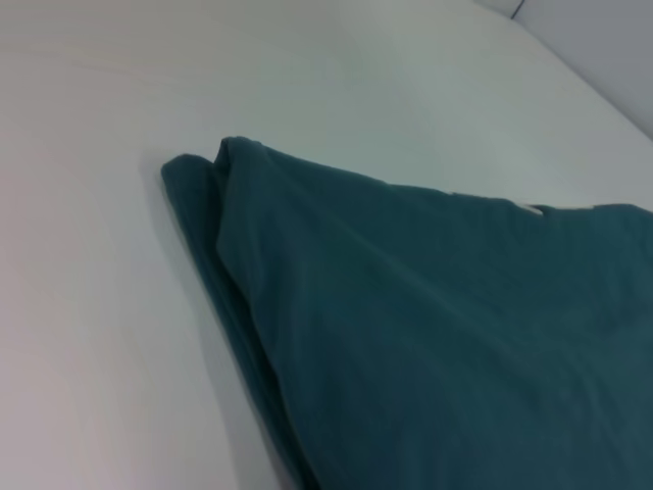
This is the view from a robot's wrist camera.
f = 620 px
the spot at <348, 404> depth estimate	244 mm
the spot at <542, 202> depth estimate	527 mm
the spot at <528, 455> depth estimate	273 mm
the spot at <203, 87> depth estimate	396 mm
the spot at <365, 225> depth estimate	358 mm
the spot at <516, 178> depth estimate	543 mm
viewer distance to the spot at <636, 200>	667 mm
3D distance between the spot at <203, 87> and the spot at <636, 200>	494 mm
